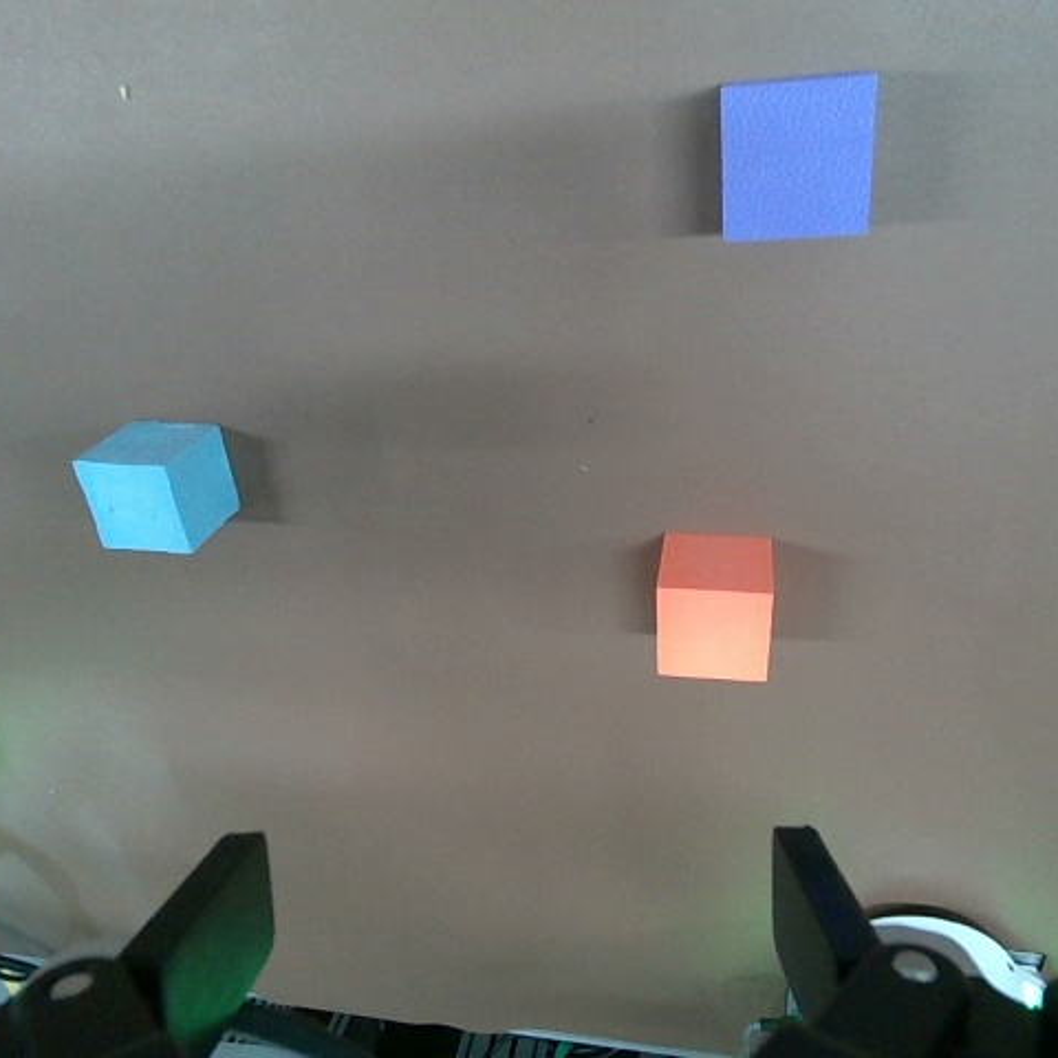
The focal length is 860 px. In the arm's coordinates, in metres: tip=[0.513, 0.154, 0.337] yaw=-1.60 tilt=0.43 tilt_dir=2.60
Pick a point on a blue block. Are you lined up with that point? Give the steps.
Blue block: pixel (796, 137)
Spot straight below the gripper: (688, 349)
Gap right in the picture: about 0.045 m
Gap up in the picture: about 0.107 m
Picture right, in the arm's axes = (cos(yaw), sin(yaw)) = (cos(-1.60), sin(-1.60)) = (-0.029, -1.000)
Picture up, in the arm's axes = (-sin(yaw), cos(yaw)) = (1.000, -0.029)
Move = gap right * picture right + gap up * picture up = 0.045 * (-0.029, -1.000) + 0.107 * (1.000, -0.029) = (0.106, -0.048) m
Goal = tip + move = (0.513, 0.154) + (0.106, -0.048) = (0.619, 0.106) m
Length of the move = sqrt(0.106^2 + (-0.048)^2) = 0.116 m
Lined up (within 0.02 m)? 0.116 >= 0.02, so no
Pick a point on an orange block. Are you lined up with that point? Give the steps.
Orange block: pixel (717, 578)
Spot straight below the gripper: (688, 349)
Gap right in the picture: about 0.025 m
Gap up in the picture: about -0.117 m
Picture right, in the arm's axes = (cos(yaw), sin(yaw)) = (cos(-1.60), sin(-1.60)) = (-0.029, -1.000)
Picture up, in the arm's axes = (-sin(yaw), cos(yaw)) = (1.000, -0.029)
Move = gap right * picture right + gap up * picture up = 0.025 * (-0.029, -1.000) + (-0.117) * (1.000, -0.029) = (-0.118, -0.022) m
Goal = tip + move = (0.513, 0.154) + (-0.118, -0.022) = (0.395, 0.132) m
Length of the move = sqrt((-0.118)^2 + (-0.022)^2) = 0.120 m
Lined up (within 0.02 m)? 0.120 >= 0.02, so no
